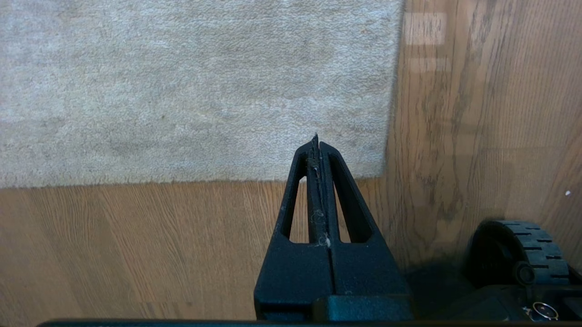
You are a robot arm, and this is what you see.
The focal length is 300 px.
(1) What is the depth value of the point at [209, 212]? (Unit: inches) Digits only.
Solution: 20.7
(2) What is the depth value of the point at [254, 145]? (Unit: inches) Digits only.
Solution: 18.1
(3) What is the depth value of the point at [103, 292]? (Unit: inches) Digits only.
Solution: 24.5
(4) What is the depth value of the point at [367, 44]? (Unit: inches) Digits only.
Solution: 15.6
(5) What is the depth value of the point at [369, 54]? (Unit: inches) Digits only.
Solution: 15.8
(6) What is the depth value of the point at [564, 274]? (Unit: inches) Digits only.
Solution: 15.6
